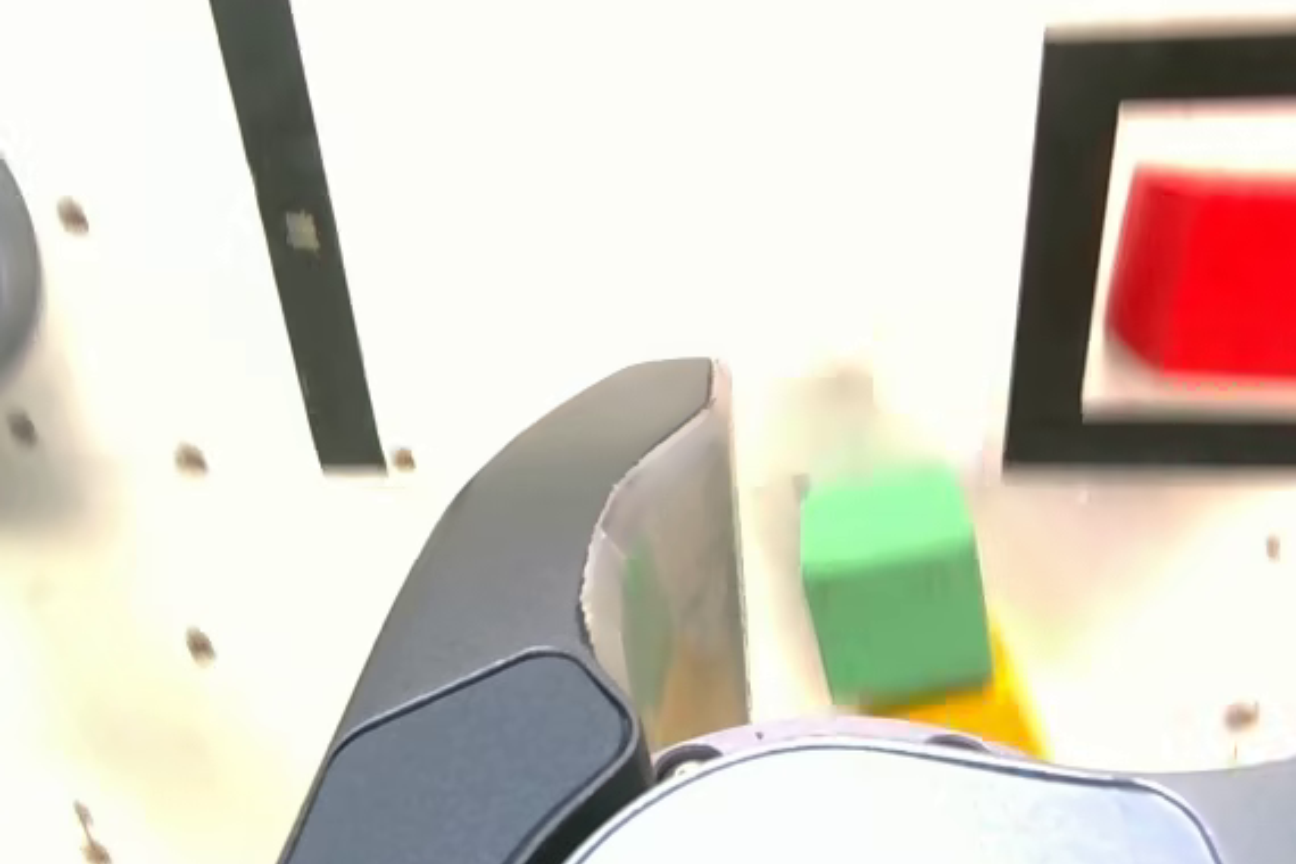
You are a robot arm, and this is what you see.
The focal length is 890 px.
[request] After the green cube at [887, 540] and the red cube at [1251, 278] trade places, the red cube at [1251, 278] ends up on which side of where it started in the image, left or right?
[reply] left
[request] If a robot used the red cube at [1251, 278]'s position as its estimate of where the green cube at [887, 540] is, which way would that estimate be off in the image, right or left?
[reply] right
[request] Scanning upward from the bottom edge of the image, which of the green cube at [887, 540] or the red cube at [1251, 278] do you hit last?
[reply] the red cube
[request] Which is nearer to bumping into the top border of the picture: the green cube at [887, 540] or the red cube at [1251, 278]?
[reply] the red cube
